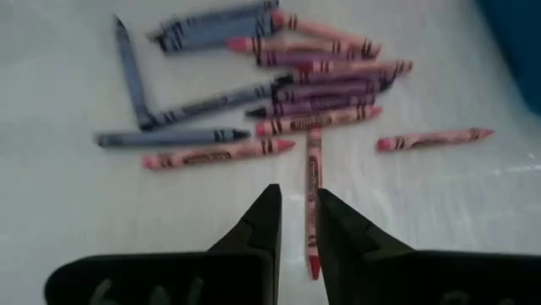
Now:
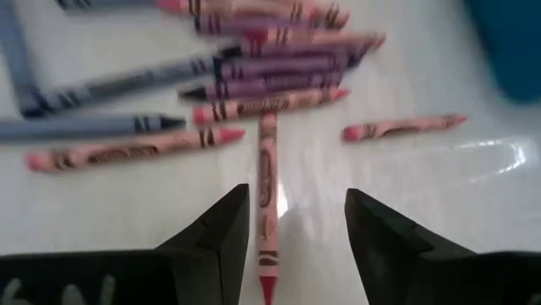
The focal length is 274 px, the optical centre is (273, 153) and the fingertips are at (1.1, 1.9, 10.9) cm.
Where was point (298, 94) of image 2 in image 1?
[339, 112]
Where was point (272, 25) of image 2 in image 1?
[316, 58]
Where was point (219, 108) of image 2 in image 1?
[276, 123]
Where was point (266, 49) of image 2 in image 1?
[312, 77]
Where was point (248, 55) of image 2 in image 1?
[298, 82]
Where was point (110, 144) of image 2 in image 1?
[197, 150]
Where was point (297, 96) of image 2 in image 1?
[337, 114]
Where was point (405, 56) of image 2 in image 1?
[433, 78]
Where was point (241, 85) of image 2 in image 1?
[293, 105]
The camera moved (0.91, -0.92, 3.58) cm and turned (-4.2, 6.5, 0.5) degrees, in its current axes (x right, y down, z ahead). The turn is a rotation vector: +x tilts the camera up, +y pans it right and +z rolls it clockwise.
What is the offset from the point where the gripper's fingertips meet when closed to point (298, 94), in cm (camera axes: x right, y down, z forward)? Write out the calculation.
In image 1: (339, 112)
Lens distortion: small
With the camera's turn undone = (339, 112) rotated by (4.2, -6.5, -0.5) degrees = (307, 92)
Disparity in x = 307 - 298 = 9 px, too small to triangulate
Estimated depth ~ 15.0 cm
Right of the camera = (x - centre x) * depth / focal length = (298 - 273) * 15.0 / 274 = 1.4 cm
Down from the camera = (y - centre y) * depth / focal length = (94 - 153) * 15.0 / 274 = -3.2 cm
From the fingertips = (right, down, depth) - fingertips = (1.4, -3.2, 15.0) - (1.1, 1.9, 10.9) = (0.3, -5.1, 4.1) cm
Would closing now pinch that exact spot? no
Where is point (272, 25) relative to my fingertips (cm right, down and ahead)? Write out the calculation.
In image 1: (316, 58)
Lens distortion: small
With the camera's turn undone = (316, 58) rotated by (4.2, -6.5, -0.5) degrees = (284, 36)
Disparity in x = 284 - 272 = 12 px
Pixels from centre = 284 - 273 = 11 px
Depth = (focal length * move right - pixels from centre * move ahead) / disparity = (274 * 0.91 - 11 * 3.58) / 12 = (249.34 - 39.38) / 12 = 209.96 / 12 = 17.5 cm
Right of the camera = (x - centre x) * depth / focal length = (272 - 273) * 17.5 / 274 = -0.1 cm
Down from the camera = (y - centre y) * depth / focal length = (25 - 153) * 17.5 / 274 = -8.2 cm
From the fingertips = (right, down, depth) - fingertips = (-0.1, -8.2, 17.5) - (1.1, 1.9, 10.9) = (-1.2, -10.1, 6.6) cm
Would closing now pinch that exact spot? no
